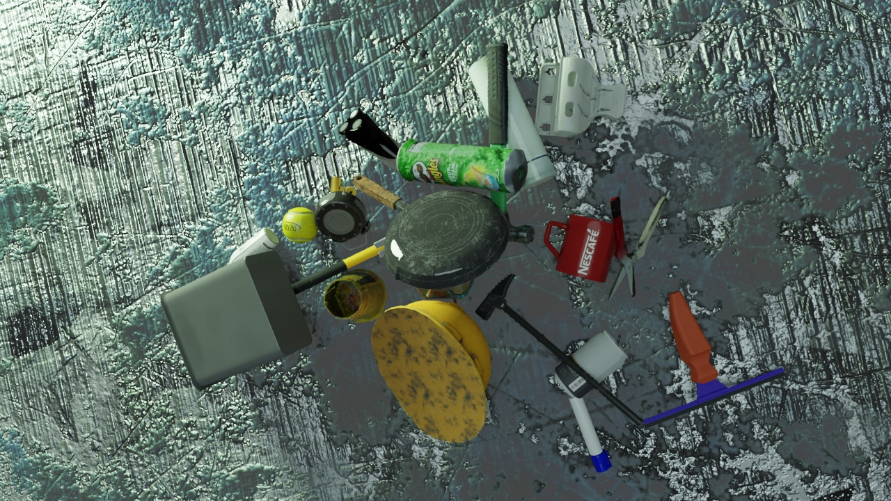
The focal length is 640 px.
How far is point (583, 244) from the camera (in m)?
1.02
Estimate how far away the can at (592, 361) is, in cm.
106.8
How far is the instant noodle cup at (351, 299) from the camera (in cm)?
112.3
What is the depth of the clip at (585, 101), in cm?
105.4
